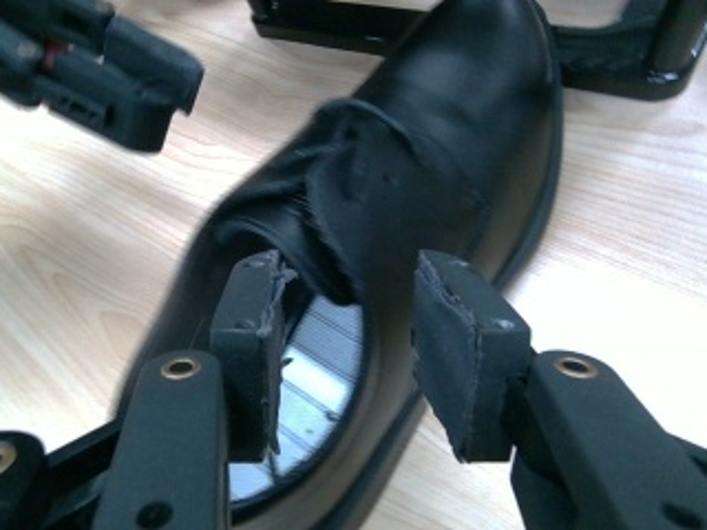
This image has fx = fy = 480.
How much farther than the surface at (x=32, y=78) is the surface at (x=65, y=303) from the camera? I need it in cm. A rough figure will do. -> Approximately 14 centimetres.
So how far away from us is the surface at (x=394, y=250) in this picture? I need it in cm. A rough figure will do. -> 15 centimetres or so.
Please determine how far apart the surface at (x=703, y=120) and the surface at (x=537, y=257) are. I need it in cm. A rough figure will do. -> About 10 centimetres apart.
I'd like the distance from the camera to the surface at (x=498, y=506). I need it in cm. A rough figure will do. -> I'd estimate 18 centimetres.
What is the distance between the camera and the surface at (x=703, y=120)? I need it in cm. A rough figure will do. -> 23 centimetres or so.
